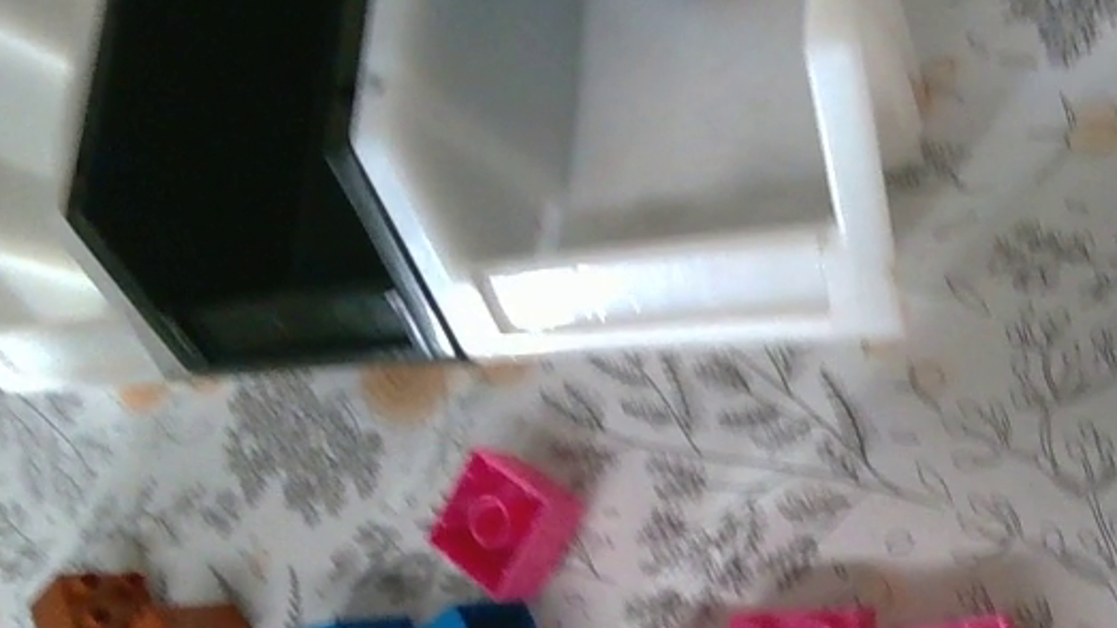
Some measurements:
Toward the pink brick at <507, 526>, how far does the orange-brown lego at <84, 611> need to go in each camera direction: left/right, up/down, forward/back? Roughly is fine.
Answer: right: 6in, up: 2in and back: 3in
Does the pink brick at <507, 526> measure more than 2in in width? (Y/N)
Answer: N
